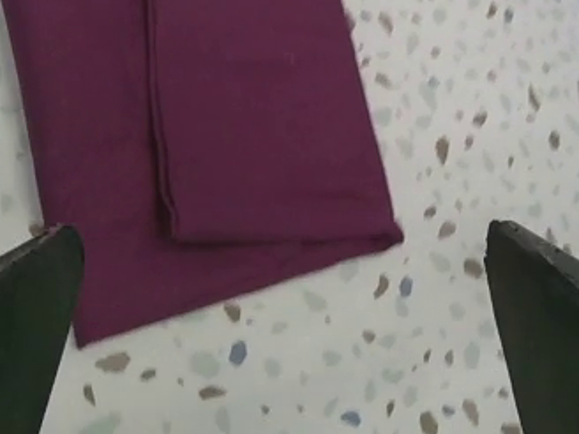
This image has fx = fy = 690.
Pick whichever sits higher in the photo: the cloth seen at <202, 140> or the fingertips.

The cloth seen at <202, 140>

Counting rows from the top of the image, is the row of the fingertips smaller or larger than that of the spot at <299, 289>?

Smaller

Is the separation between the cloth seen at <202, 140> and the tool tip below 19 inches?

Yes

